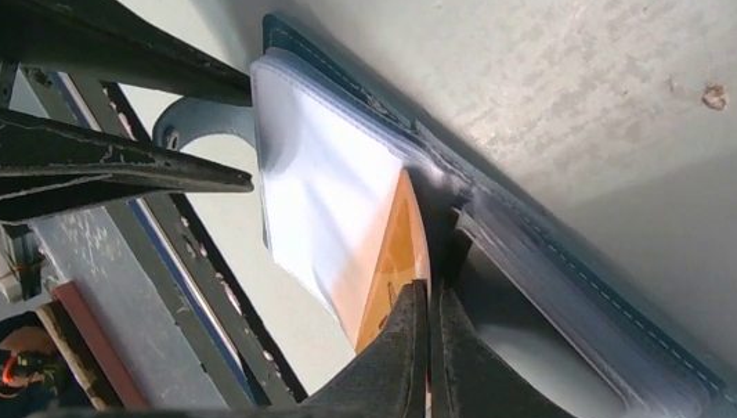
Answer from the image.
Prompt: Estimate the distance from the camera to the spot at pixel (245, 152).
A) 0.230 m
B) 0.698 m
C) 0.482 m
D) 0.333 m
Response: A) 0.230 m

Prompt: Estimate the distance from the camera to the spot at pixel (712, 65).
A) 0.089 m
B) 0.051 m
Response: A) 0.089 m

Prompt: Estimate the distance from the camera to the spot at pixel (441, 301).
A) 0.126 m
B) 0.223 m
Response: A) 0.126 m

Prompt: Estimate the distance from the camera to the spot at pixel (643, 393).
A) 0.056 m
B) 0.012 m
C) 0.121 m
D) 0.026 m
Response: C) 0.121 m

